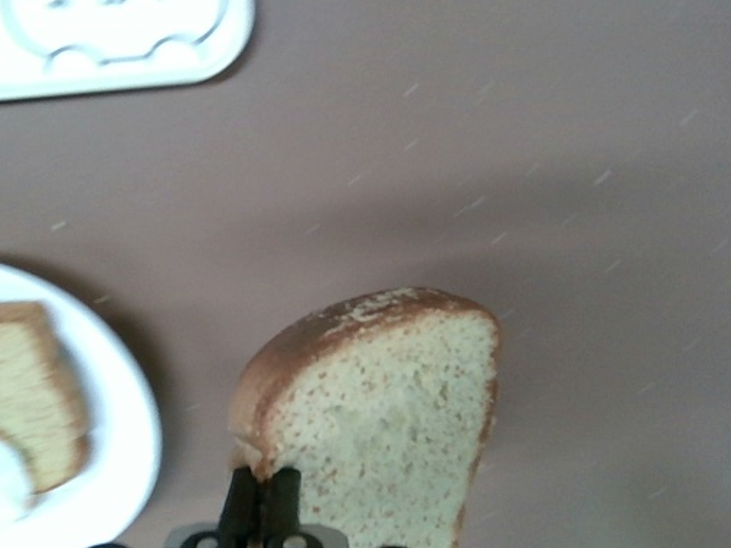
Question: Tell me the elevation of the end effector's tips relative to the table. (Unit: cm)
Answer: The tips are 19.6 cm up.

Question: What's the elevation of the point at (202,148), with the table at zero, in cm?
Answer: It's 0.0 cm up.

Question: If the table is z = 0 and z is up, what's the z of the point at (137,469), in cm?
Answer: Its height is 3.1 cm.

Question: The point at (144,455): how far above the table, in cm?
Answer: It's 3.3 cm up.

